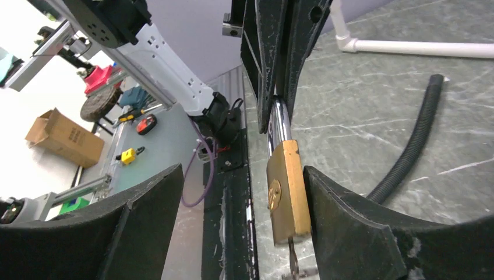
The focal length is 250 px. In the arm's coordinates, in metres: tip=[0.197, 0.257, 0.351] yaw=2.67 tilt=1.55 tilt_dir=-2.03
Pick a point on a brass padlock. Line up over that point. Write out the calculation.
Brass padlock: pixel (287, 196)
Spot straight below the gripper: (347, 275)
Gap right in the picture ≈ 0.025 m (as if seen from straight overhead; perspective puts the point's pixel left of the landing spot)
Gap up in the picture ≈ -0.020 m (as if seen from straight overhead; perspective puts the point's pixel above the landing spot)
Picture right, in the arm's axes = (cos(yaw), sin(yaw)) = (cos(2.67), sin(2.67)) = (-0.891, 0.454)
Picture up, in the arm's axes = (-sin(yaw), cos(yaw)) = (-0.454, -0.891)
Move = gap right × picture right + gap up × picture up = 0.025 × (-0.891, 0.454) + (-0.020) × (-0.454, -0.891) = (-0.013, 0.029) m
New position = tip + move = (0.197, 0.257) + (-0.013, 0.029) = (0.184, 0.286) m
Distance to move = √((-0.013)² + 0.029²) = 0.032 m
Lined up already (within 0.02 m)? 0.032 ≥ 0.02, so no
